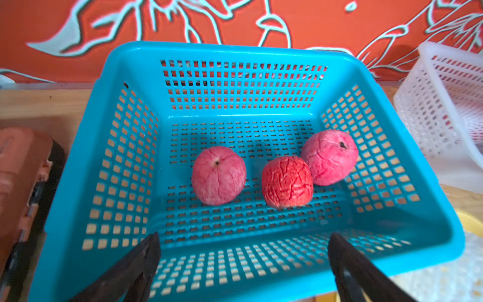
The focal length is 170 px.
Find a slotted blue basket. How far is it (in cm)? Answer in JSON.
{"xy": [235, 50], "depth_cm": 23.1}
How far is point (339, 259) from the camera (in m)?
0.084
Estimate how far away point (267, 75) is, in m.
0.271
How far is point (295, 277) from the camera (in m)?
0.127
